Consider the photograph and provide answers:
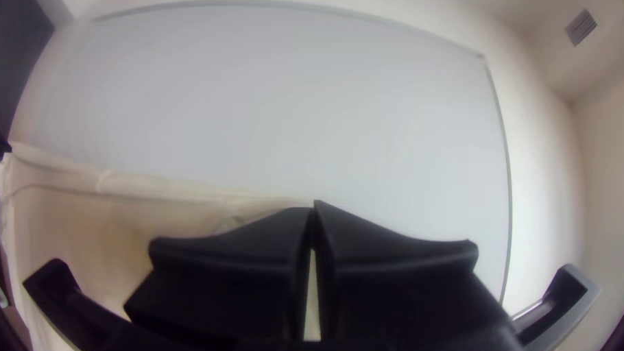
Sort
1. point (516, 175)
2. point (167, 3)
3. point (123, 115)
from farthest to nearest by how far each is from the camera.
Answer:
1. point (516, 175)
2. point (167, 3)
3. point (123, 115)

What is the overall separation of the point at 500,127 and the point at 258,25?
0.681 m

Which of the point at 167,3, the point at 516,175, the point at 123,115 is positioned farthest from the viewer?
the point at 516,175

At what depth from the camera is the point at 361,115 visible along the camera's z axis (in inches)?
17.06

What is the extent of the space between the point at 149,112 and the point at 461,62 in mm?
772

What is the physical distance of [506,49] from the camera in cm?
56.2

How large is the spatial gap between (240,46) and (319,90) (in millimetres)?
194

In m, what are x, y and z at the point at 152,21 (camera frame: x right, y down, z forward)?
(-0.410, -0.369, 0.394)

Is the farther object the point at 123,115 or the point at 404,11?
the point at 404,11

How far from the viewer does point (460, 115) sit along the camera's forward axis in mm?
470

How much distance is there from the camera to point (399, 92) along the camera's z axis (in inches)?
17.85

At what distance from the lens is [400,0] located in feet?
1.683

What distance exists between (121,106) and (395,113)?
58.4 cm

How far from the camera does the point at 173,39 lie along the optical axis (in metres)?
0.397

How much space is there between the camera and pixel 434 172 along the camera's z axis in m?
0.442

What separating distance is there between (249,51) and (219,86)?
0.325 ft

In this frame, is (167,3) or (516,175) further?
(516,175)

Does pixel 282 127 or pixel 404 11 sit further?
pixel 404 11

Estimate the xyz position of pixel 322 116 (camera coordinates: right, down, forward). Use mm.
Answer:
(19, -108, 423)

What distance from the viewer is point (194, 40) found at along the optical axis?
1.324 ft

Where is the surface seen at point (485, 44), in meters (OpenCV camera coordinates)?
(0.600, -0.424, 0.545)

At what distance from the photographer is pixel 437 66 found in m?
0.483

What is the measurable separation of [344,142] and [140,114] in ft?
1.350
